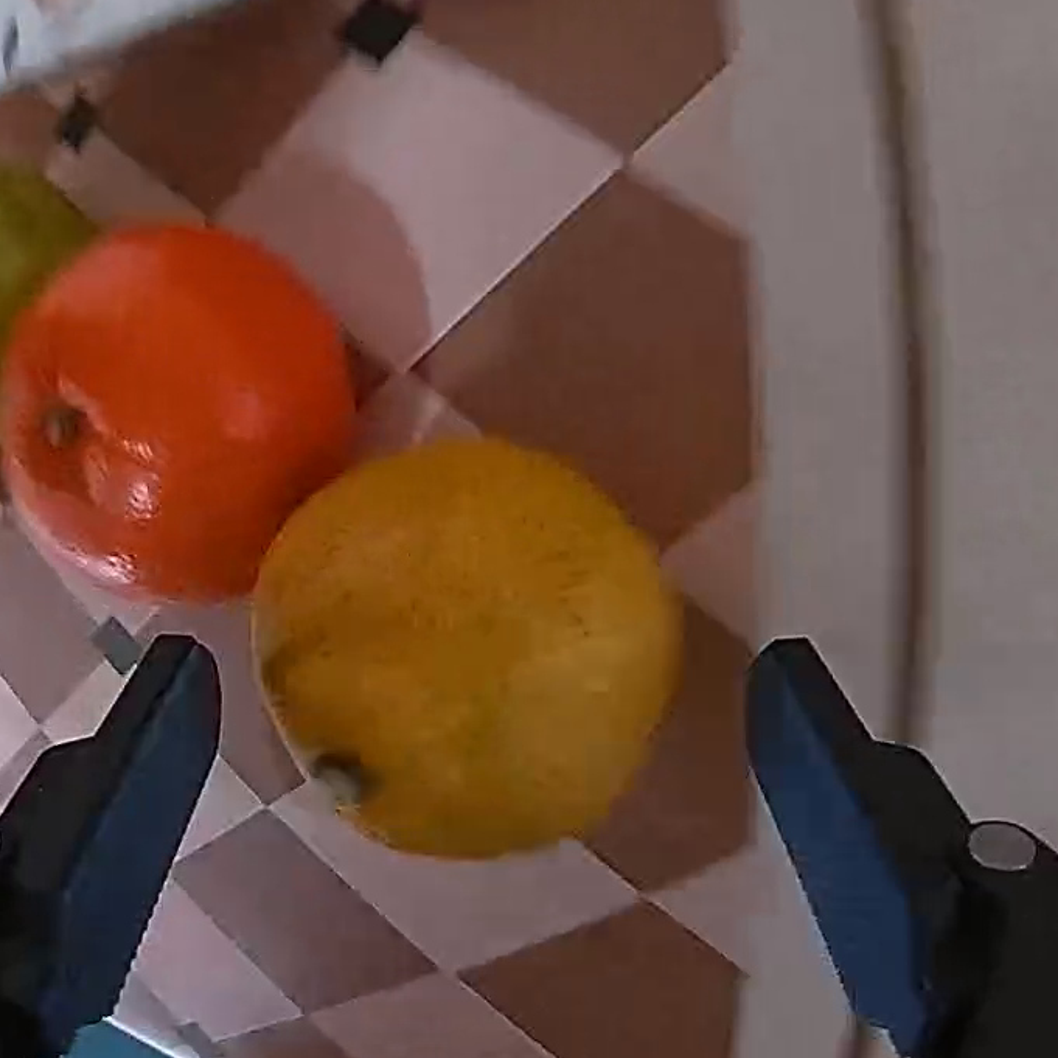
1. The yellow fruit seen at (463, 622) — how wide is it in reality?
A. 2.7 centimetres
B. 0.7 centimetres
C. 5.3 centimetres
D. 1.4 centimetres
C.
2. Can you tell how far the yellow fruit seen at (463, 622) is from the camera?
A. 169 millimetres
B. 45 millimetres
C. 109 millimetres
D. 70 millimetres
C.
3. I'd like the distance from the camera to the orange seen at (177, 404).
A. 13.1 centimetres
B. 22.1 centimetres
A.
